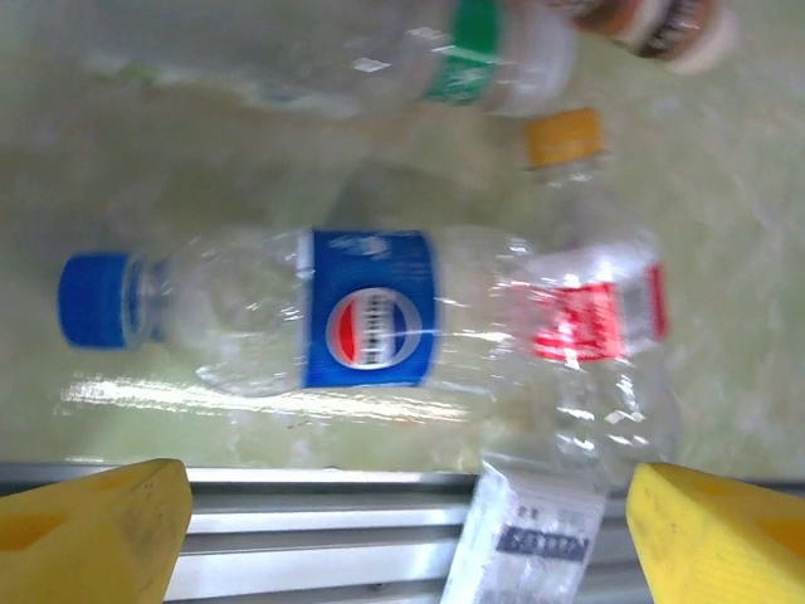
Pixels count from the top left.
**Question:** how long is the orange cap actually, not in the image
Use cm. Roughly is fine. Tell me briefly.
**Answer:** Along its longest axis, the orange cap measures 3 centimetres.

**Question:** I'm curious how wide the orange cap is. Use cm. Roughly is fine. Tell me briefly.
**Answer:** The span of the orange cap from edge to edge is 2 centimetres.

**Question:** Guess how far the orange cap is from the lens. Use cm. Roughly is fine. Tell me briefly.
**Answer:** The distance from the camera to the orange cap is 19 centimetres.

